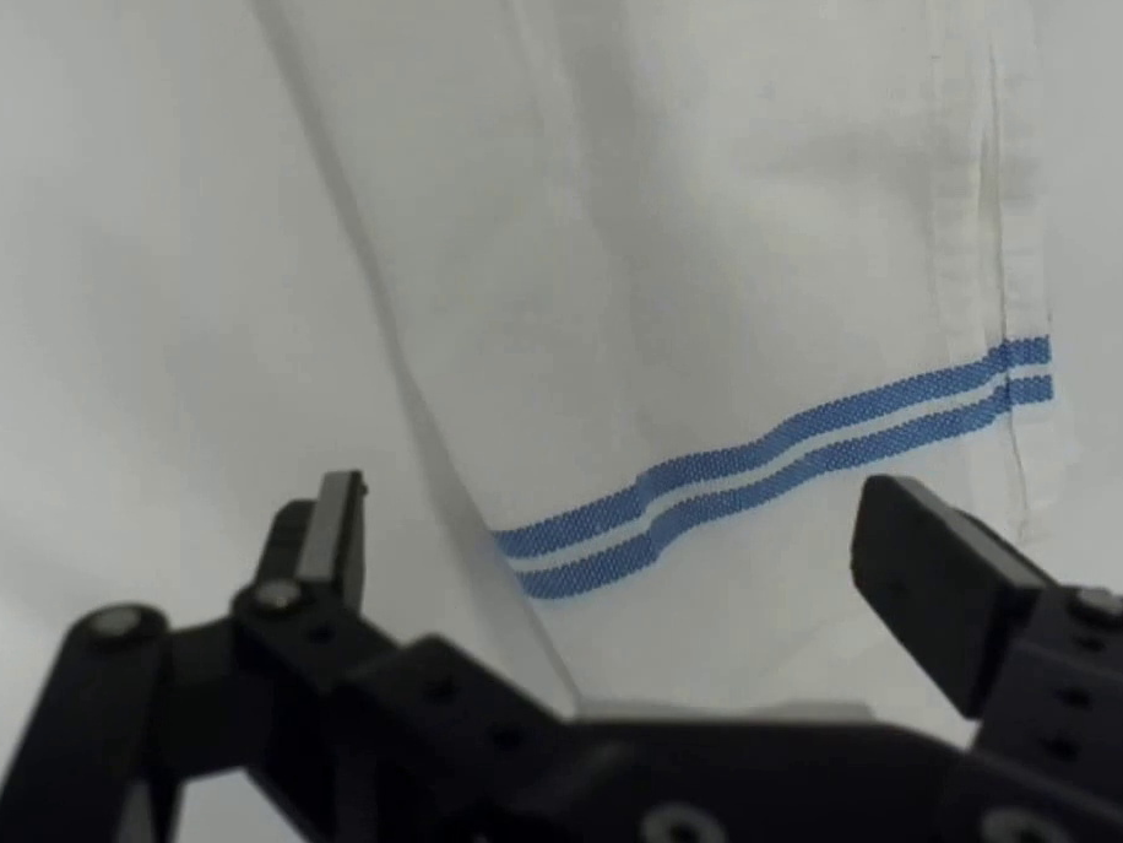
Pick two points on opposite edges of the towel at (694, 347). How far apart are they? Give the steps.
True span ≈ 21.7 cm
Edges: (400, 347), (1050, 347)
Span in pixels = 1050 − 400 = 650 px
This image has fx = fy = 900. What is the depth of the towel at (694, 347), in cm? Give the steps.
Distance from the camera = focal length × true span / span in pixels = 900 × 21.7 / 650 = 30.0 cm
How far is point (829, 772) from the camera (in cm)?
8.9
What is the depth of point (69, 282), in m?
0.265
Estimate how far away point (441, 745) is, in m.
0.084
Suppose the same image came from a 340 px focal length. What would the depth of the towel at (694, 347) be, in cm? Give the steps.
Distance from the camera = focal length × true span / span in pixels = 340 × 21.7 / 650 = 11.4 cm
